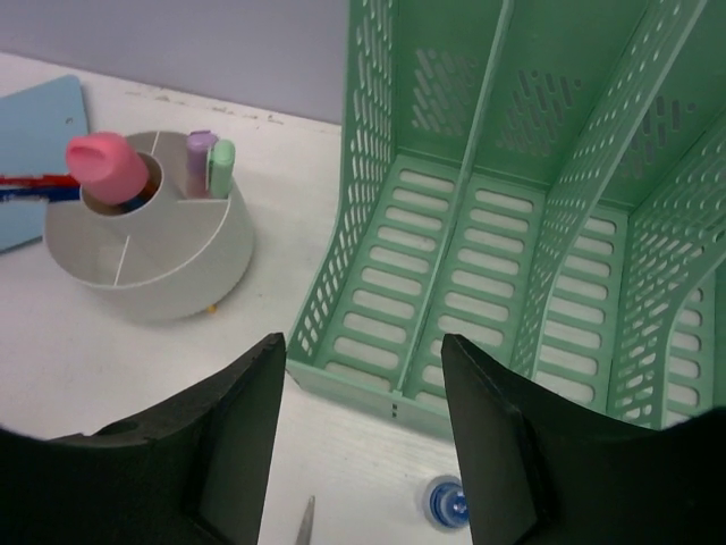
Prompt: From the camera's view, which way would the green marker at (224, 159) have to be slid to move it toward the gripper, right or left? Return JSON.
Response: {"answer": "right"}

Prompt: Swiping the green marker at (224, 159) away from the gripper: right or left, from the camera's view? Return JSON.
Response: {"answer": "left"}

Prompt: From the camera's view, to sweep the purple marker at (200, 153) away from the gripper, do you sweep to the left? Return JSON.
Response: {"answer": "yes"}

